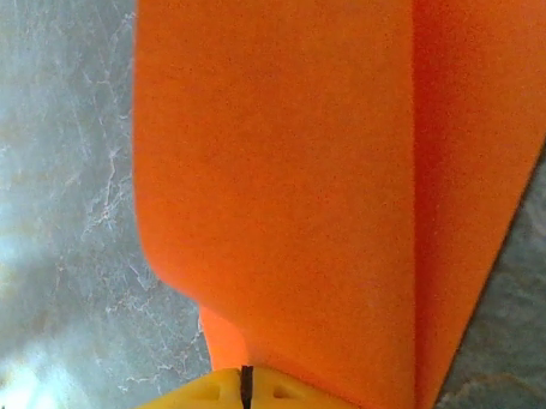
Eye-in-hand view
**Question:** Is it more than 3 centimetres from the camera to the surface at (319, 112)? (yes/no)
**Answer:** Yes.

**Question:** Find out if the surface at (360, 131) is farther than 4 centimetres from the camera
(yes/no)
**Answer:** Yes.

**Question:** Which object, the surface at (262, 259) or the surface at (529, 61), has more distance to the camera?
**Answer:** Looks like the surface at (262, 259).

